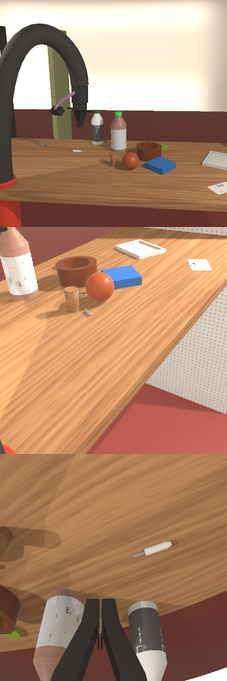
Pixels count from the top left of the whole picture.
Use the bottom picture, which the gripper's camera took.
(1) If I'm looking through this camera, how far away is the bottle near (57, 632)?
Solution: About 10.7 in.
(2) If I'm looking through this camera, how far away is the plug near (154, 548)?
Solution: About 10.8 in.
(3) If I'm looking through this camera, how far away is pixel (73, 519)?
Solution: About 9.8 in.
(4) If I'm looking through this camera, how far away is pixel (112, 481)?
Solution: About 8.6 in.
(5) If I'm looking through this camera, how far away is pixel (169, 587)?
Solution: About 13.5 in.
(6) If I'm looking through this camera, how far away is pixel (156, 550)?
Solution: About 10.8 in.
